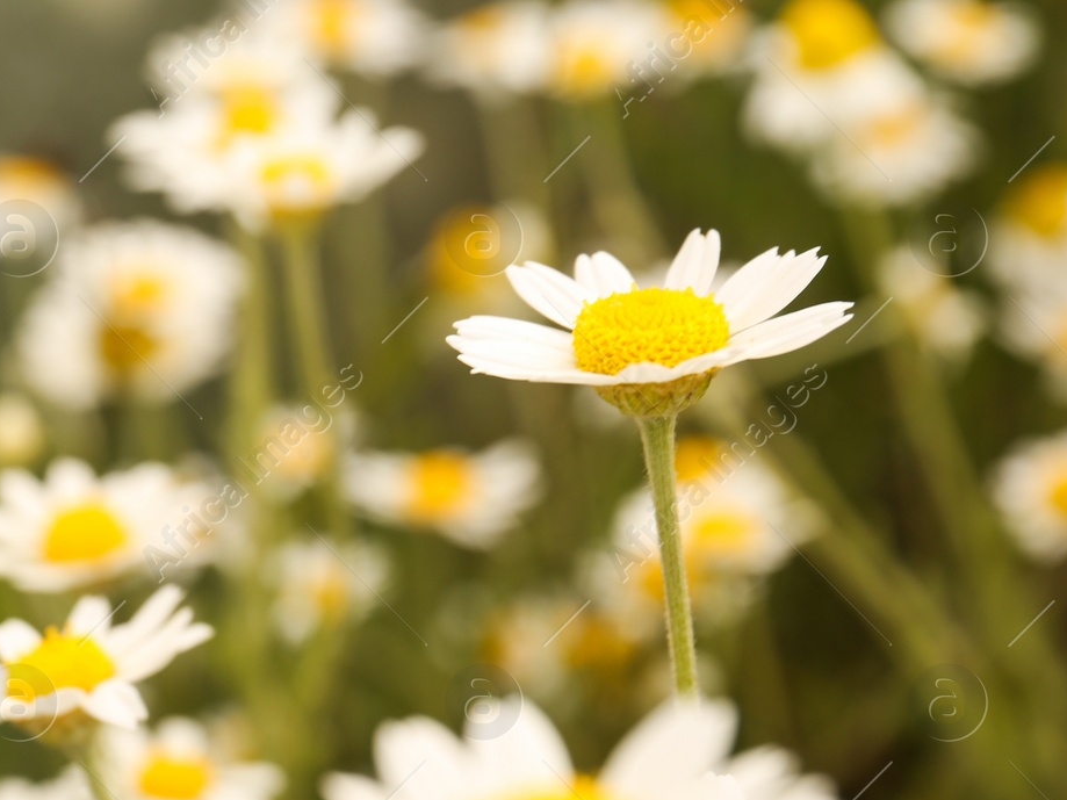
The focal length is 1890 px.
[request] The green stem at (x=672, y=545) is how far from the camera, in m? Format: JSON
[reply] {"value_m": 0.126}
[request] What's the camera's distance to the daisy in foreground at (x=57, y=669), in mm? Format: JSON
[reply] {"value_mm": 153}
